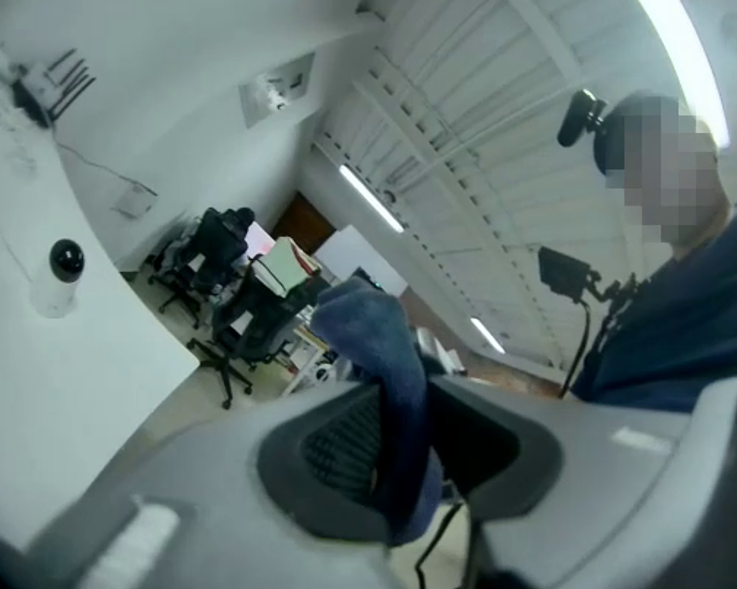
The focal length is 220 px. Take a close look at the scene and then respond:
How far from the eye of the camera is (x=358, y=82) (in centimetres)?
158.2

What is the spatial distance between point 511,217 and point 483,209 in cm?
32.9

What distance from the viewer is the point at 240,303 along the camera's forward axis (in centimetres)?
149.7

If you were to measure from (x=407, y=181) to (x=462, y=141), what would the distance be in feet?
3.51

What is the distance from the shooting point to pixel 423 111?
1615 mm

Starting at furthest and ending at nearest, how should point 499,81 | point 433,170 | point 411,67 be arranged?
point 433,170, point 411,67, point 499,81

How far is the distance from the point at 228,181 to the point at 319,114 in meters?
1.55

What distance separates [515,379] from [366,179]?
5.26 meters

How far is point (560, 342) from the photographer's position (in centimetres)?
296.4

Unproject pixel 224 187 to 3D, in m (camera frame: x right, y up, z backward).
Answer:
(-1.423, 0.988, -1.827)

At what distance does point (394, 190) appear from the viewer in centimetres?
304.8

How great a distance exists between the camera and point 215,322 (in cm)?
141.2

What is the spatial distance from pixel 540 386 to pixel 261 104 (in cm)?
635.9

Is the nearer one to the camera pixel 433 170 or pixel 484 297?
pixel 433 170

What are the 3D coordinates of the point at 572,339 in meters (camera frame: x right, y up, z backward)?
(3.197, -0.822, -2.656)

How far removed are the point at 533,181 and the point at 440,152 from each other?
965 millimetres

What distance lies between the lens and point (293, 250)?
141.7cm

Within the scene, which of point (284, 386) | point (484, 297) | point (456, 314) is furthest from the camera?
point (456, 314)

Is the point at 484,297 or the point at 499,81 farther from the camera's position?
the point at 484,297

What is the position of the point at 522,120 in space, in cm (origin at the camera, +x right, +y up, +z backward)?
(111.9, 128.2, -109.4)

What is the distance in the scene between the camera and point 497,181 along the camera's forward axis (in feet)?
5.67

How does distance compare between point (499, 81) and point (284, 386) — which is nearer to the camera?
point (499, 81)

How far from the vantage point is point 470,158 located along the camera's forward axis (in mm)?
1728
